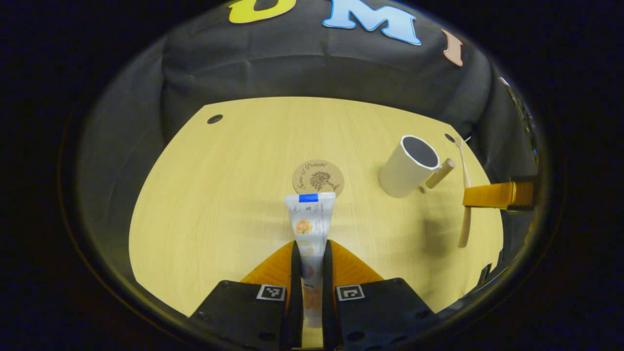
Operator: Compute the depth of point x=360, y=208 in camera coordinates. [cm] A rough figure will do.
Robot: 27 cm.
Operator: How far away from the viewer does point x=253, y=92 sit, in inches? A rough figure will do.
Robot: 23 in.
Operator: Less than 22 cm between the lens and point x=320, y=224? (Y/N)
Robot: Y.
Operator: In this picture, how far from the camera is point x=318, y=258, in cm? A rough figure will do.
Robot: 11 cm.
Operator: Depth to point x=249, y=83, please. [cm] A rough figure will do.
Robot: 54 cm.
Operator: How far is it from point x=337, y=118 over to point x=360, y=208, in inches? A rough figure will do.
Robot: 13 in.
